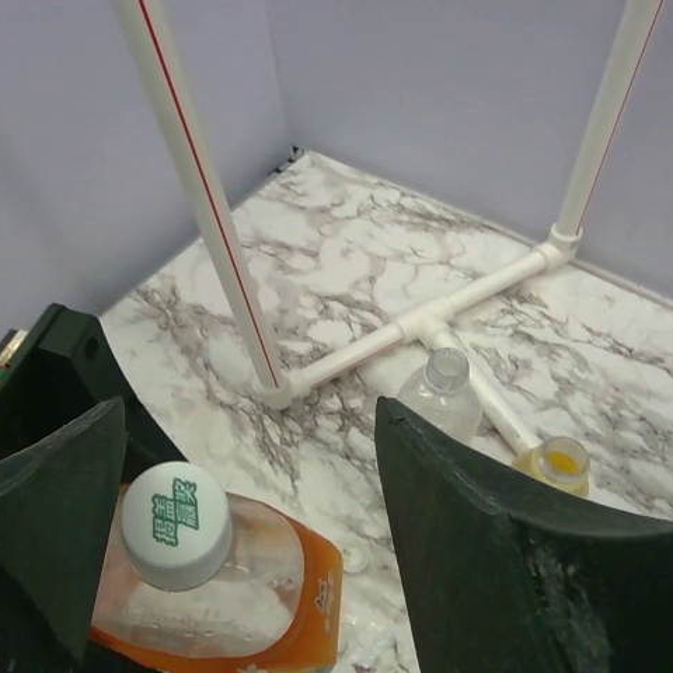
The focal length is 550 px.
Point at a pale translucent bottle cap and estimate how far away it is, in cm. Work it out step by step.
Position in the image: (447, 370)
Opposite edges: (425, 370), (468, 370)
Size in the image = 468 − 425 = 43 px
Physical size ≈ 2.8 cm
Distance = focal length × physical size ÷ size in the image = 550 × 2.8 ÷ 43 = 35.8 cm
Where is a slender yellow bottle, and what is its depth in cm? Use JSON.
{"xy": [560, 463], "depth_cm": 32.1}
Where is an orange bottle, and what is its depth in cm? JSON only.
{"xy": [216, 585], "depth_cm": 17.1}
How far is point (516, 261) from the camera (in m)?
0.64
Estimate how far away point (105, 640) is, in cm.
17.4
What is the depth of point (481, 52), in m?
0.57
